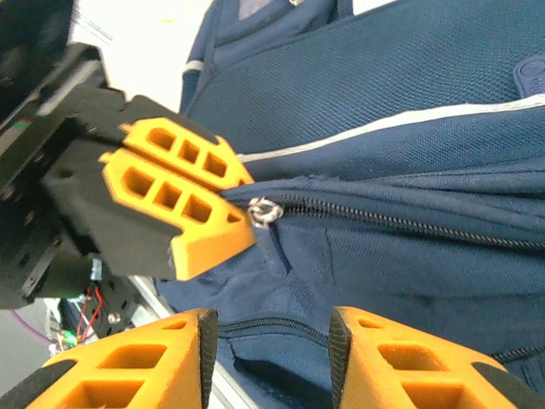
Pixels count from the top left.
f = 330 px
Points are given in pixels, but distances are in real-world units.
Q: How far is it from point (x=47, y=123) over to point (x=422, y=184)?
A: 13.3 centimetres
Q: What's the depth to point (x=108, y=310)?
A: 37.7 centimetres
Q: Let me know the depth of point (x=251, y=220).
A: 12.8 centimetres
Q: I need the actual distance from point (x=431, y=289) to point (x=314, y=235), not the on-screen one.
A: 4.3 centimetres
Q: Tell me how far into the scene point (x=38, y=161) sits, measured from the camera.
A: 11.1 centimetres
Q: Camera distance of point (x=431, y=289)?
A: 11.1 centimetres
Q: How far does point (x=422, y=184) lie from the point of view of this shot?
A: 10.8 centimetres
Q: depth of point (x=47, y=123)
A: 11.9 centimetres
